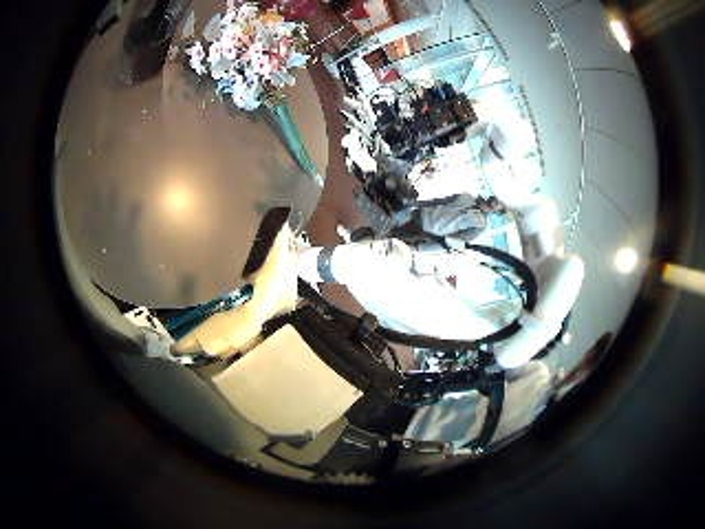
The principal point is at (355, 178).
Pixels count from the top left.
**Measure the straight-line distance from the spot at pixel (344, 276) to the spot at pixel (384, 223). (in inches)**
8.0 in.

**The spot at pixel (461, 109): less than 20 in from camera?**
Yes.

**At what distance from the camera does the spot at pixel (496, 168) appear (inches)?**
10.2 in.

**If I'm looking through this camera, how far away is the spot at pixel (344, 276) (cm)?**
32.2 cm.

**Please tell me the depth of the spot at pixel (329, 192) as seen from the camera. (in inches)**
74.1 in.

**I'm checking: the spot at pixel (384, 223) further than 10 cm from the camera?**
Yes.

